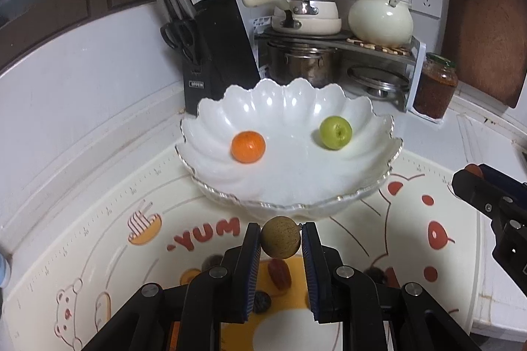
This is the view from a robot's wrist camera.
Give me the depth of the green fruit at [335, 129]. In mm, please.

307 mm

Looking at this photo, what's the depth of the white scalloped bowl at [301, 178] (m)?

0.294 m

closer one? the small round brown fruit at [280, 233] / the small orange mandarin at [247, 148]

The small round brown fruit

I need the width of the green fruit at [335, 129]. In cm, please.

4.7 cm

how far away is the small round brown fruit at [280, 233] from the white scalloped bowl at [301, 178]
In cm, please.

18.5 cm

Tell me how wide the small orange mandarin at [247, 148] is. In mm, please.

46 mm

